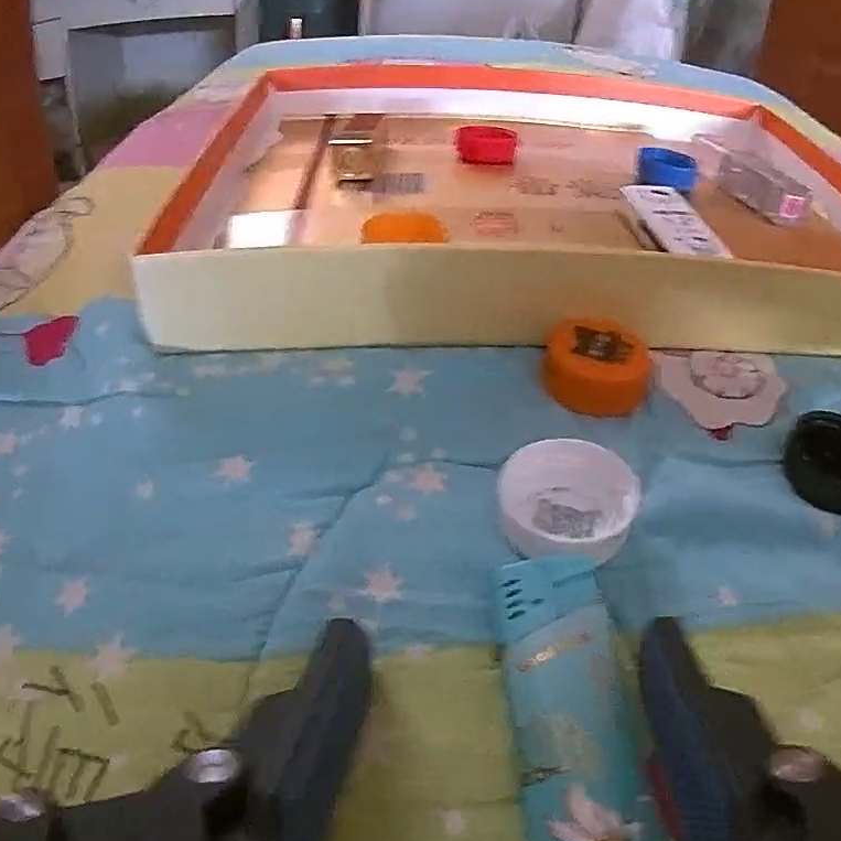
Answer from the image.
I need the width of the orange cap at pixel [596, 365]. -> For the orange cap at pixel [596, 365], the width is 0.031 meters.
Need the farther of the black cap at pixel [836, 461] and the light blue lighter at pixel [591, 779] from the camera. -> Seen from the camera, of the black cap at pixel [836, 461] and the light blue lighter at pixel [591, 779] the further one is the black cap.
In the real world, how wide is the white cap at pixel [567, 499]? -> The estimated width of the white cap at pixel [567, 499] is 0.031 meters.
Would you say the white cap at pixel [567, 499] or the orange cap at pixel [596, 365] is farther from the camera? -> For the white cap at pixel [567, 499] versus the orange cap at pixel [596, 365], the deeper object is the orange cap.
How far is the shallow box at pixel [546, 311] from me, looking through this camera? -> Relative to the camera, the shallow box at pixel [546, 311] sits at a depth of 0.193 meters.
